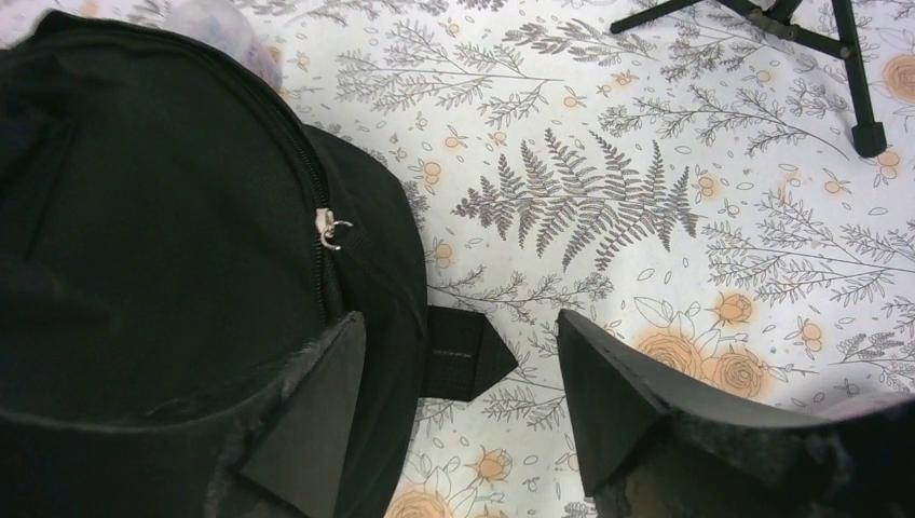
Operator: How far is the bag at (210, 243) from me, looking through this camera? In centimetres, please. A rough figure will do. Number only.
Robot: 20
Operator: Is it a move to the right to line the TCP up with the bag at (210, 243)?
Robot: No
